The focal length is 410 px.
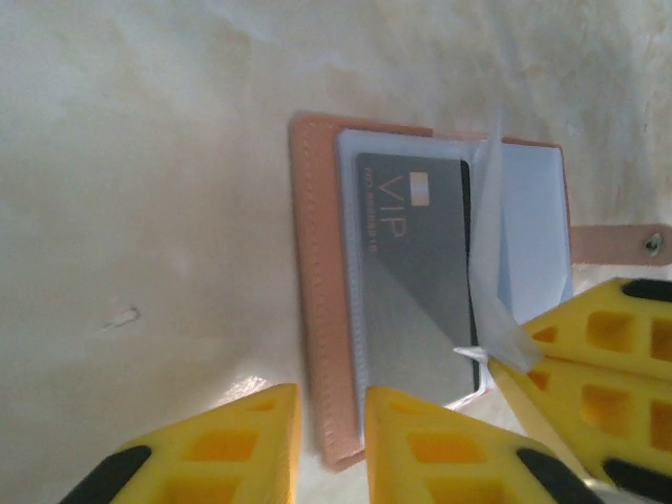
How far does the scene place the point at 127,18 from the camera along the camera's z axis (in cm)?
9.0

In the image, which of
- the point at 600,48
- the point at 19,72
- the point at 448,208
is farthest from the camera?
the point at 600,48

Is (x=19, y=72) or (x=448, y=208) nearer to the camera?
(x=19, y=72)

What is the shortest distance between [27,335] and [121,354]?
0.02m

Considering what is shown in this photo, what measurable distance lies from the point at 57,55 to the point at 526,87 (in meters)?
0.18

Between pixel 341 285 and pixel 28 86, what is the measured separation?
0.292ft

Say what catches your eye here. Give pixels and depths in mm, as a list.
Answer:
- card holder [315, 284]: 122 mm
- grey VIP credit card [416, 263]: 137 mm

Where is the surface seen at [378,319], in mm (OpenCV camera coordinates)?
(16, 20, 131)

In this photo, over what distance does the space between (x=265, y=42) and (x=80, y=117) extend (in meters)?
0.05

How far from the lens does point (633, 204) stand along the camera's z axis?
0.911ft

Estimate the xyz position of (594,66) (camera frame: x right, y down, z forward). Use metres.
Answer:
(0.151, -0.107, 0.232)

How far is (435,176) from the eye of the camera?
0.459 feet

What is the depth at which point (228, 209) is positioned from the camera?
106 mm

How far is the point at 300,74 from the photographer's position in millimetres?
117

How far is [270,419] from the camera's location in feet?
0.24

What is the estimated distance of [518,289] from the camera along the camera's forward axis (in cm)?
16.9

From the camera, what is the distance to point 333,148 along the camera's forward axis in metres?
0.12

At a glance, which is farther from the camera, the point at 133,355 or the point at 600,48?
the point at 600,48
